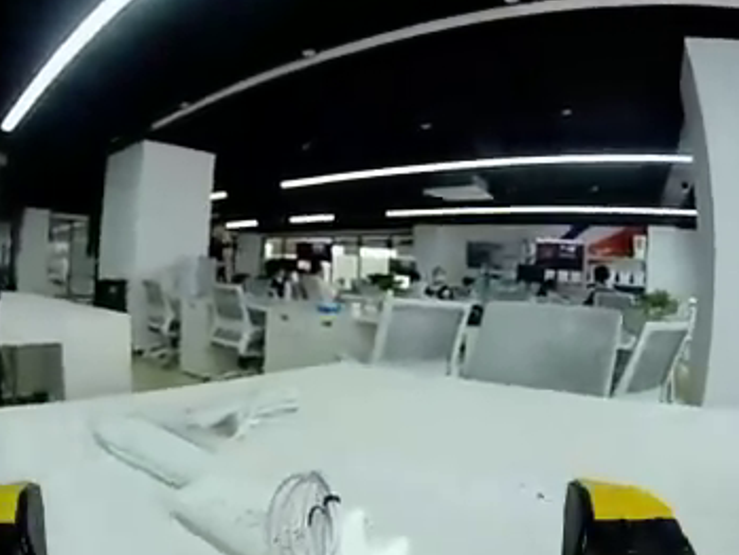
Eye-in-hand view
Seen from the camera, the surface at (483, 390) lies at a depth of 3.3 ft.
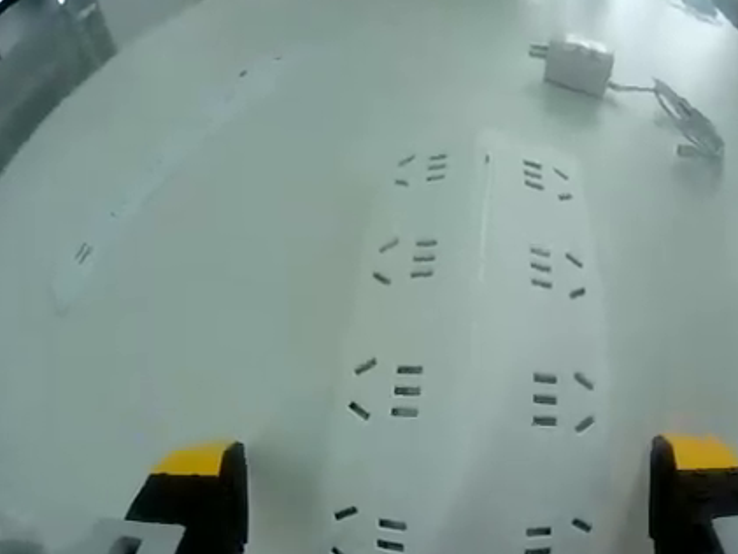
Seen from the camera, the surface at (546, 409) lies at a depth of 0.3 ft.
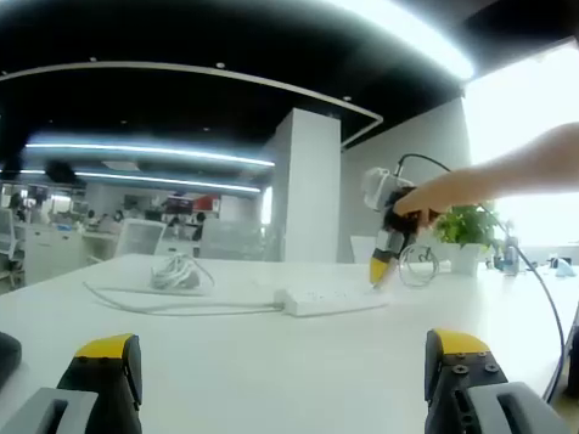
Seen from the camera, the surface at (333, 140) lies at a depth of 11.2 ft.
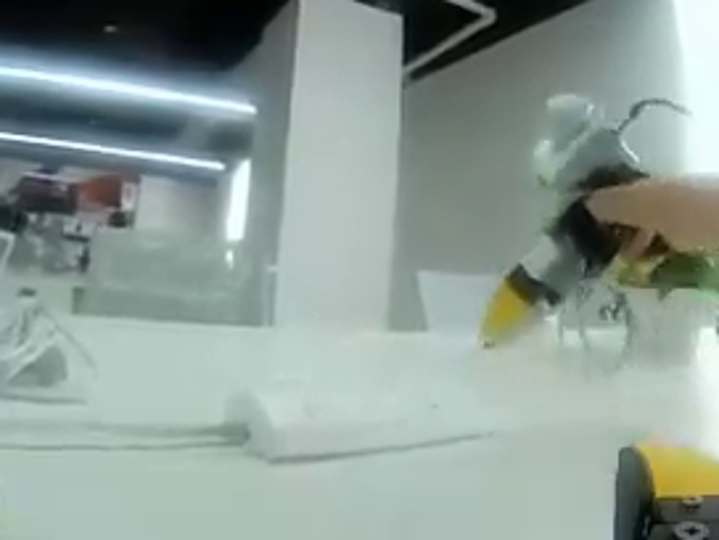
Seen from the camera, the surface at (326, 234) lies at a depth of 10.3 ft.
